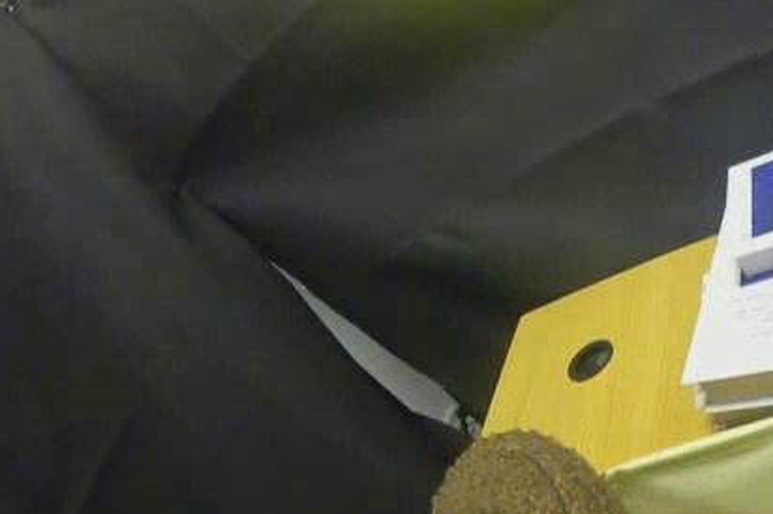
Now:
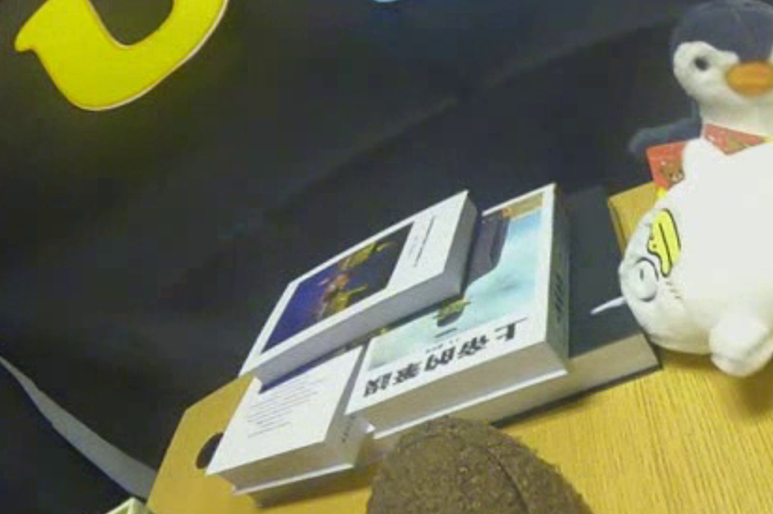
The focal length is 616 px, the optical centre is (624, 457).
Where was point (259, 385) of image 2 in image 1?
[736, 277]
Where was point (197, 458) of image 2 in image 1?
[571, 368]
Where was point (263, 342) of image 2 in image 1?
[744, 227]
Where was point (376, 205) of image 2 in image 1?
out of view
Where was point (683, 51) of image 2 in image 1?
out of view
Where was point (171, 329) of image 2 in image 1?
[510, 220]
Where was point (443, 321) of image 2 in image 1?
out of view
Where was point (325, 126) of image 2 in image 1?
[744, 7]
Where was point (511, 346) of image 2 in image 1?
out of view
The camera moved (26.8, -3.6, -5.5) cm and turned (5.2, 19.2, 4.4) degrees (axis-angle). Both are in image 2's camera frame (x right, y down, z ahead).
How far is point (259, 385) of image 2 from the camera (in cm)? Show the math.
Same point in image 1: (736, 277)
Lens distortion: too large to triangulate
Depth by eye: about 50.6 cm
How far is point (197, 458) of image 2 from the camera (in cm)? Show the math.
Same point in image 1: (571, 368)
Lens distortion: too large to triangulate
Depth by eye: about 63.1 cm
